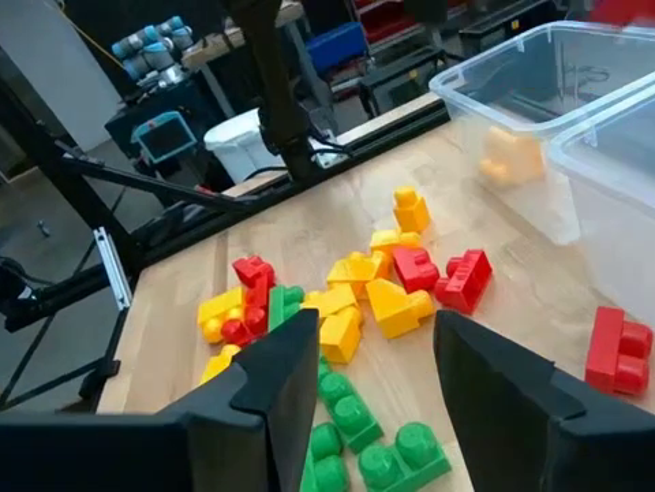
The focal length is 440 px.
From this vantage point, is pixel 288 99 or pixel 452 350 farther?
pixel 288 99

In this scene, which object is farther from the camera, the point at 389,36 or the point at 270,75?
the point at 389,36

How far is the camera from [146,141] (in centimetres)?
263.4

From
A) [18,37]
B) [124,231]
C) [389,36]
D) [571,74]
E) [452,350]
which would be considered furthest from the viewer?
[18,37]

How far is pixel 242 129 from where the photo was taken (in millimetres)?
2353

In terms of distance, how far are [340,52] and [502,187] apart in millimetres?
3276

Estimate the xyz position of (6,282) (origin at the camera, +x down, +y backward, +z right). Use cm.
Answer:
(6.6, -81.4, -58.7)

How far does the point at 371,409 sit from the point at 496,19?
103.03 inches

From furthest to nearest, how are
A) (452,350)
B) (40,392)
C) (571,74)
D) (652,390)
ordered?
(40,392) > (571,74) > (652,390) > (452,350)

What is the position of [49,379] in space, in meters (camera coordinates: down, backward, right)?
(0.715, -2.382, -1.489)

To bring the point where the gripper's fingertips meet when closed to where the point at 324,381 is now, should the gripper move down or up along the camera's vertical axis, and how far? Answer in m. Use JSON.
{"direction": "down", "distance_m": 0.105}

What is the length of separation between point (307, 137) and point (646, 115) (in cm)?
54.5

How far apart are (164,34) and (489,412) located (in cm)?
323.6

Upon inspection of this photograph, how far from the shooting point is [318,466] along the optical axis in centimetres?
34.5

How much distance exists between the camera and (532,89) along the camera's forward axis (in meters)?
0.60

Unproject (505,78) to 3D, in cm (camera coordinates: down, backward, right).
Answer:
(-22.6, -58.7, 24.1)

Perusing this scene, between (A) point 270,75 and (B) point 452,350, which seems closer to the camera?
(B) point 452,350

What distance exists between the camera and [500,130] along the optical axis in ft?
1.40

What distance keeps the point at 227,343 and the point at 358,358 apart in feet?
0.61

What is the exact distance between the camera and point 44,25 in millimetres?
4615

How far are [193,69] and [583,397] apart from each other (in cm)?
287.3

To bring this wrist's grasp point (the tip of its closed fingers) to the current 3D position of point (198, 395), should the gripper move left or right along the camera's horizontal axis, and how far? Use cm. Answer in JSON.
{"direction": "left", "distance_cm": 3.2}

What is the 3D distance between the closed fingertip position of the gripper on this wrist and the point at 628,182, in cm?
24.1

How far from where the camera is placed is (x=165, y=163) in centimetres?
276.9

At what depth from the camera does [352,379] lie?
433 mm

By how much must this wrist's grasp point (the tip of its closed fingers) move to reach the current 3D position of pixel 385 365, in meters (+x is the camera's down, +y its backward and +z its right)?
(0.098, -0.321, 0.044)

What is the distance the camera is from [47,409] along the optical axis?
2.17m
